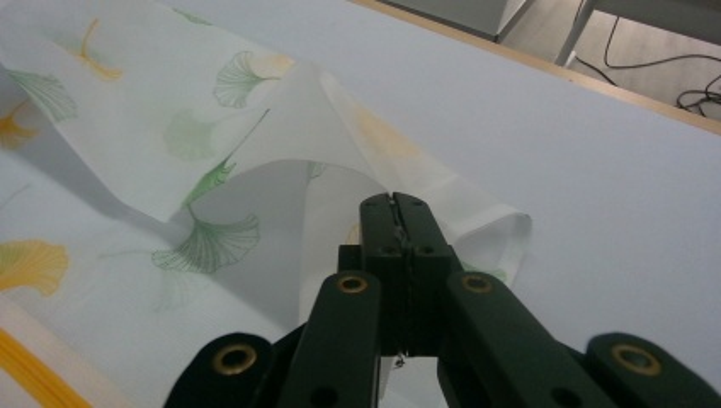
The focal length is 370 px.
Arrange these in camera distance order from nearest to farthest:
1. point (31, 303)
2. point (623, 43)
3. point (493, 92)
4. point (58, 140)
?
1. point (31, 303)
2. point (58, 140)
3. point (493, 92)
4. point (623, 43)

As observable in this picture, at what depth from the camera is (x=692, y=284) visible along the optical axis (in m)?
0.20

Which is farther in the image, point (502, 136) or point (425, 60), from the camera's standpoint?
point (425, 60)

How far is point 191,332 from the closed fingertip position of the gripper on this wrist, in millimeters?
113

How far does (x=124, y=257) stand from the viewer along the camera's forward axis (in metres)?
0.19

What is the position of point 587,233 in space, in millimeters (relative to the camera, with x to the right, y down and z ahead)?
(136, 18, 220)

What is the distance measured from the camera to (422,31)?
360 mm

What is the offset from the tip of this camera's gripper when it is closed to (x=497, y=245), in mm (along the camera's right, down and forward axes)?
(69, 17, 96)

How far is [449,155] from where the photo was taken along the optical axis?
25.2 centimetres

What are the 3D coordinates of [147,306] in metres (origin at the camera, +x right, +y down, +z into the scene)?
(-0.099, 0.048, 0.172)

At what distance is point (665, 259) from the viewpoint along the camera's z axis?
214mm

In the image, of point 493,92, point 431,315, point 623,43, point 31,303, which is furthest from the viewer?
point 623,43

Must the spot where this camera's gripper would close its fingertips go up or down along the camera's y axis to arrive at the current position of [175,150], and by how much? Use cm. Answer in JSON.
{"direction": "up", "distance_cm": 4.0}

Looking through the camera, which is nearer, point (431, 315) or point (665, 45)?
point (431, 315)

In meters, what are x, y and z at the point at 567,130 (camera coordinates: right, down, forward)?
(0.158, -0.056, 0.280)

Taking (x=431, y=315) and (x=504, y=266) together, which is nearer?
(x=431, y=315)

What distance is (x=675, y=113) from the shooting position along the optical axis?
336 mm

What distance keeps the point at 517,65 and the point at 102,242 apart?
1.126ft

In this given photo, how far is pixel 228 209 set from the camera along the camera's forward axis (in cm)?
20.9

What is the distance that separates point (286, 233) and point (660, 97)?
1.91 meters

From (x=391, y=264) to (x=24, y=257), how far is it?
20.2 cm

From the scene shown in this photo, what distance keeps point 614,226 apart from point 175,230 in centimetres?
25.7

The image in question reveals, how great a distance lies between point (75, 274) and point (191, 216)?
0.192ft

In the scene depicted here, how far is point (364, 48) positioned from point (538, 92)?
6.08 inches

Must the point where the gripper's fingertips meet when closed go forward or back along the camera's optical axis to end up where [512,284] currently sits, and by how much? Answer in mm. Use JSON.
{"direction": "forward", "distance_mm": 83}

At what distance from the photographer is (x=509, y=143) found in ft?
0.87

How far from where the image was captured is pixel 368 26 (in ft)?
1.18
